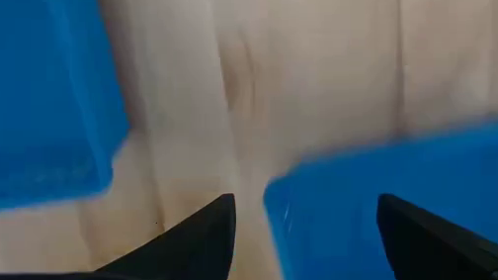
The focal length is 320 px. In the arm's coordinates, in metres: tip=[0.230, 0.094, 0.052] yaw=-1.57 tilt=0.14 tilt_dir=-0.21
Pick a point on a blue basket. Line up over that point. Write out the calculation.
Blue basket: pixel (47, 120)
Where the gripper would land: (297, 157)
Offset right in the picture ≈ -0.128 m
Offset up in the picture ≈ 0.021 m
Picture right, in the arm's axes = (cos(yaw), sin(yaw)) = (cos(-1.57), sin(-1.57)) = (0.001, -1.000)
Picture up, in the arm's axes = (-sin(yaw), cos(yaw)) = (1.000, 0.001)
Move = offset right × picture right + offset up × picture up = -0.128 × (0.001, -1.000) + 0.021 × (1.000, 0.001) = (0.021, 0.128) m
New position = tip + move = (0.230, 0.094) + (0.021, 0.128) = (0.251, 0.222) m
Distance to move = √(0.021² + 0.128²) = 0.130 m
Lined up before moving (within 0.02 m)? 0.130 ≥ 0.02, so no
